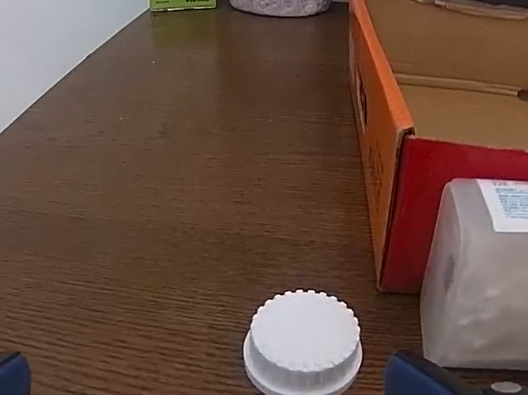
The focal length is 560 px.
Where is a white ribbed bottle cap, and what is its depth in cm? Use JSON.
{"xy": [302, 352], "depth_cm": 17.6}
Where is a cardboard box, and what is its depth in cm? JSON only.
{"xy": [460, 86], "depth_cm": 37.8}
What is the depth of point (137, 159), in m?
0.315
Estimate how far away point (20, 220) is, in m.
0.272
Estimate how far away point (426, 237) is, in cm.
19.5
